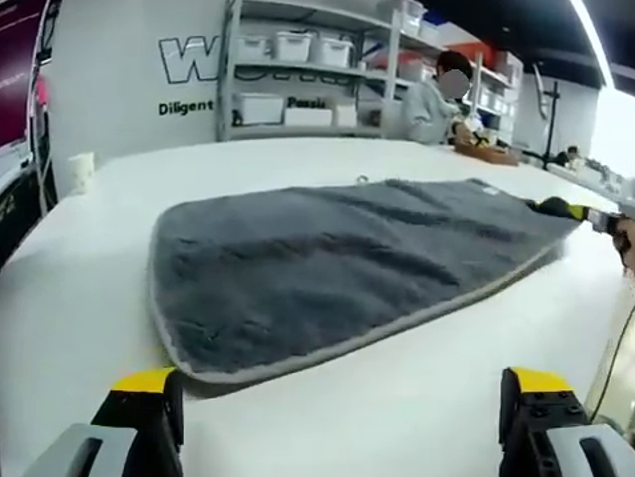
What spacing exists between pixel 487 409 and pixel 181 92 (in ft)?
9.323

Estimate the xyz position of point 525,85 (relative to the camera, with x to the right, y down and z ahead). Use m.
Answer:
(4.336, -3.353, 4.160)

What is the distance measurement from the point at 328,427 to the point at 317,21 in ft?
10.215

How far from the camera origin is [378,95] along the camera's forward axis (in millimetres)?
3020

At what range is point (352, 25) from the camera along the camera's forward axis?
229.5 centimetres

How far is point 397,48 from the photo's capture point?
2204mm

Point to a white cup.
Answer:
[83, 171]

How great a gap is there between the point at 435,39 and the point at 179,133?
9.672 feet

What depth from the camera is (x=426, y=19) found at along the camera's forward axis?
2901 mm

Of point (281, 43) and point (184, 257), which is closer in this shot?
point (184, 257)

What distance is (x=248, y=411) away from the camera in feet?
0.429

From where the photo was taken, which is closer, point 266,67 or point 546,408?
point 546,408

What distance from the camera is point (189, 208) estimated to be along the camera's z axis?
37.5 cm

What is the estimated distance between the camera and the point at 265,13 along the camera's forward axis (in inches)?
77.16

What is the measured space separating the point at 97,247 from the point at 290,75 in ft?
9.252

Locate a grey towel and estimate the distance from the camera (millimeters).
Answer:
[334, 256], 272 millimeters

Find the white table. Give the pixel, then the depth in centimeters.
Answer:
[348,436], 11.9 centimeters

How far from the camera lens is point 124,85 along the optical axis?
5.957 ft

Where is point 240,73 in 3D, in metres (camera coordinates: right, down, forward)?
(-0.766, -1.573, 2.315)

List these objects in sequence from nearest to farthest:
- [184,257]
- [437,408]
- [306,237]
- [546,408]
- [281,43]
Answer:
[546,408], [437,408], [184,257], [306,237], [281,43]
